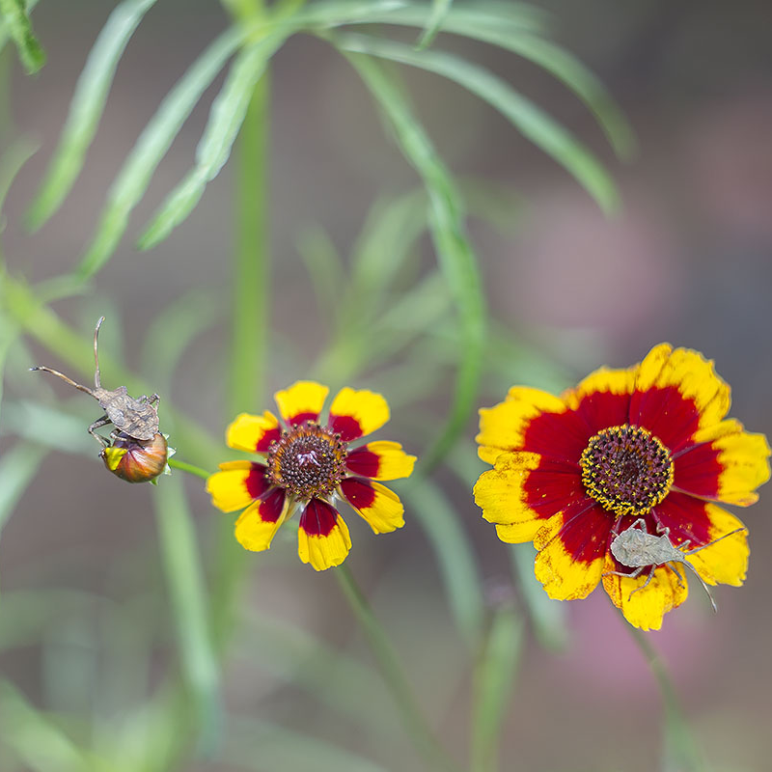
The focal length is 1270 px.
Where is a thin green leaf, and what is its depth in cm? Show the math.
Location: (446, 247)
Edges: (366, 56), (459, 434)
Span in the image = √((459 - 366)² + (434 - 56)²) = 389 px
Physical span ≈ 4.6 cm
Depth = focal length × physical span / span in the image = 1270 × 4.6 / 389 = 15.0 cm
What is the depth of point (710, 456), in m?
0.13
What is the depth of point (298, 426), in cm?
13.2
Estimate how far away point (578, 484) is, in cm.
13.2
